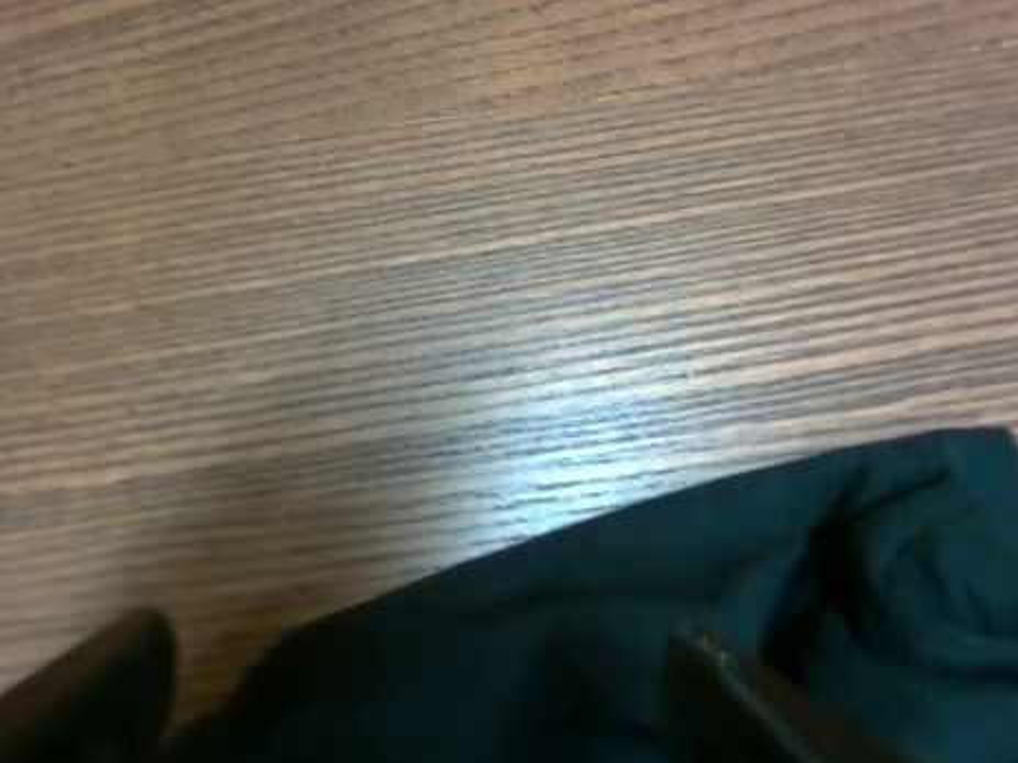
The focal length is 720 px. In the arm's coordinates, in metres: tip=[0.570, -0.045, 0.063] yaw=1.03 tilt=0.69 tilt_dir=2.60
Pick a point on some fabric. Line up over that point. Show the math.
Fabric: at (841, 557)
Going straight down, the gripper lands at: (419, 617)
Error right in the picture ≈ 0.093 m
Error up in the picture ≈ 0.014 m
Picture right, in the arm's axes = (cos(yaw), sin(yaw)) = (cos(1.03), sin(1.03)) = (0.515, 0.857)
Picture up, in the arm's axes = (-sin(yaw), cos(yaw)) = (-0.857, 0.515)
Move = error right · picture right + error up · picture up = 0.093 · (0.515, 0.857) + 0.014 · (-0.857, 0.515) = (0.036, 0.087) m
Target = tip + move = (0.570, -0.045) + (0.036, 0.087) = (0.606, 0.042) m
Distance to move = √(0.036² + 0.087²) = 0.094 m
Lined up before the move (within 0.02 m)? 0.094 ≥ 0.02, so no
